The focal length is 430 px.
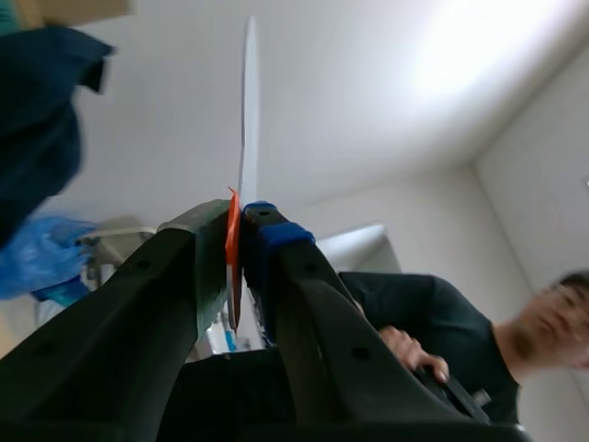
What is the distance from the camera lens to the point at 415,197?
264.1 cm

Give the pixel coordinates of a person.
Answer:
(536,329)

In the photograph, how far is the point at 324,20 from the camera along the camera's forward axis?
1.17 m

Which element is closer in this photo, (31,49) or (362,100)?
(31,49)

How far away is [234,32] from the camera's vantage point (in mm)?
1119

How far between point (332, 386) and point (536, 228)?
255.9 centimetres

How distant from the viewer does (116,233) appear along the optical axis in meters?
1.98

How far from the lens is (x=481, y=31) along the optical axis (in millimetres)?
1403

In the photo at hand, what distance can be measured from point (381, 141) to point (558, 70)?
0.79 meters

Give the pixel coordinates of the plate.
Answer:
[247,109]

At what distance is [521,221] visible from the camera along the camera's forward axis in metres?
2.39

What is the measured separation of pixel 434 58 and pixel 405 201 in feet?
4.10

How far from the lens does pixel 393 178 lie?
255.2cm

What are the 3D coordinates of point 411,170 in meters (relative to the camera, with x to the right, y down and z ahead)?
(0.674, -0.295, 2.487)

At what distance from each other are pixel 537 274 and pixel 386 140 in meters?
1.19

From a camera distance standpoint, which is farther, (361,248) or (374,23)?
(361,248)

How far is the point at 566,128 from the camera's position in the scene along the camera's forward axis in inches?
73.77

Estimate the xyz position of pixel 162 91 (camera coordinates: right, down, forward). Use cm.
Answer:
(-39.6, -38.8, 125.3)

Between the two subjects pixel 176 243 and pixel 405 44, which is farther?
pixel 405 44
